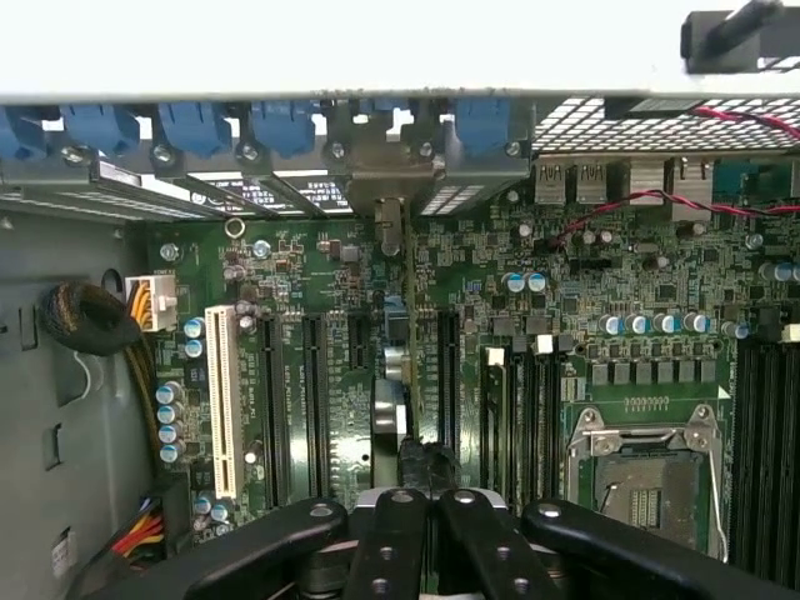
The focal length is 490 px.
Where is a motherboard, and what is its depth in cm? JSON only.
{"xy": [568, 368], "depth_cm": 23.2}
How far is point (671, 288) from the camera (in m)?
0.229
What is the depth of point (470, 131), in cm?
10.5
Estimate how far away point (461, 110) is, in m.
0.101
